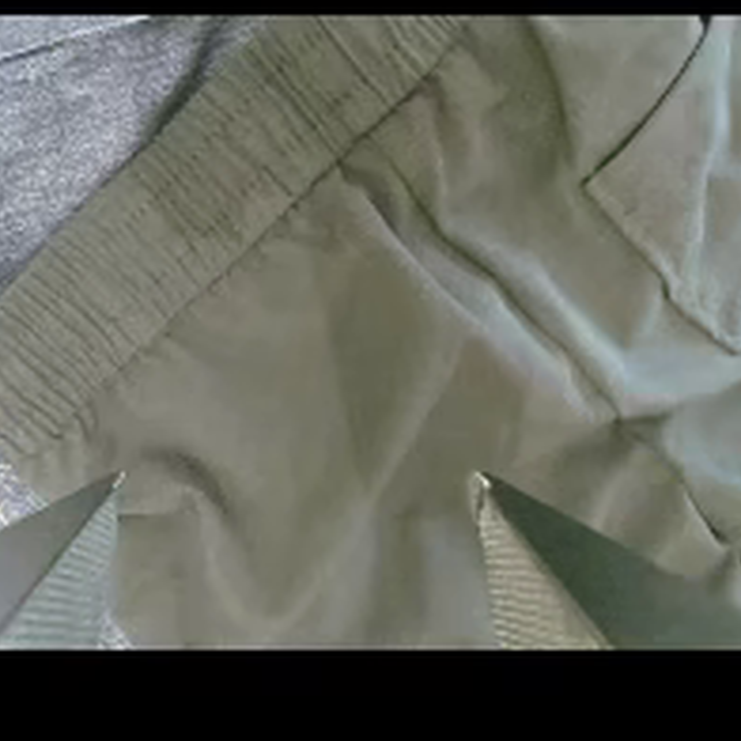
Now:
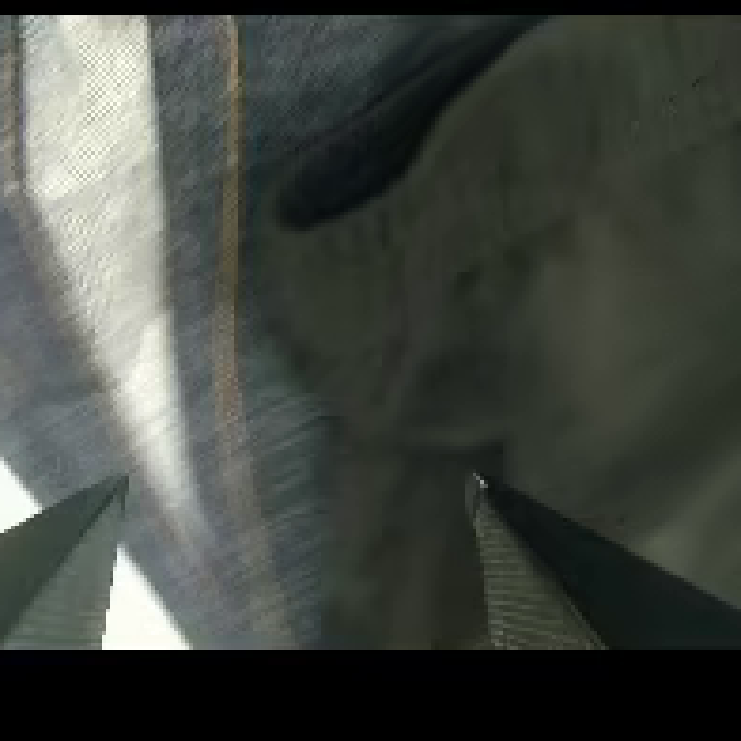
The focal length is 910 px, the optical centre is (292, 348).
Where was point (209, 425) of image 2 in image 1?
out of view
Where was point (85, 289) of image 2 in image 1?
out of view
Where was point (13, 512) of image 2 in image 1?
out of view
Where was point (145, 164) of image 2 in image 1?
out of view
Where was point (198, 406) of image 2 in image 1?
out of view
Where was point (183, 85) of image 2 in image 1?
out of view
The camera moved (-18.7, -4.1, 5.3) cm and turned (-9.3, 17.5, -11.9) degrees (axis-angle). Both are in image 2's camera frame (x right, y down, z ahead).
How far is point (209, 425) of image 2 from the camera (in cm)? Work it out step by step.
Same point in image 1: out of view, so can't triangulate
Depth: about 22.9 cm
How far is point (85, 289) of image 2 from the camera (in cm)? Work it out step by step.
Same point in image 1: out of view, so can't triangulate
Depth: about 18.7 cm
